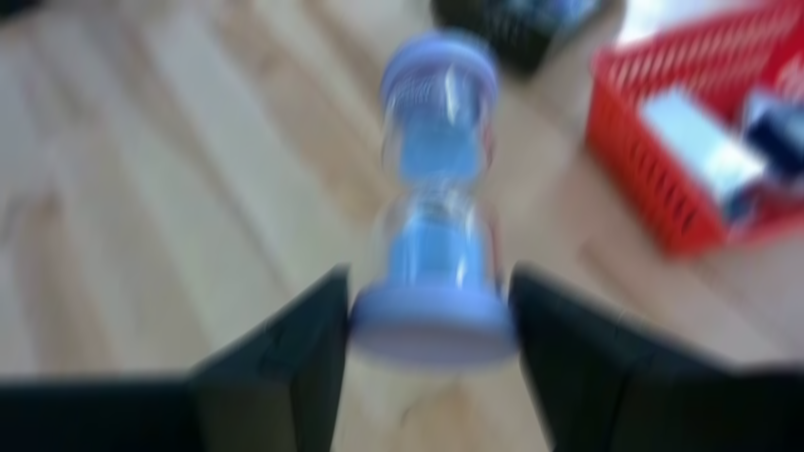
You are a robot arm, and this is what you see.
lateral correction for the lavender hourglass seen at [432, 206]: Left: 0.2 cm.
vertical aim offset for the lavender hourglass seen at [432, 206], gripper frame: Up: 2.3 cm.
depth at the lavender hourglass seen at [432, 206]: 10.3 cm.
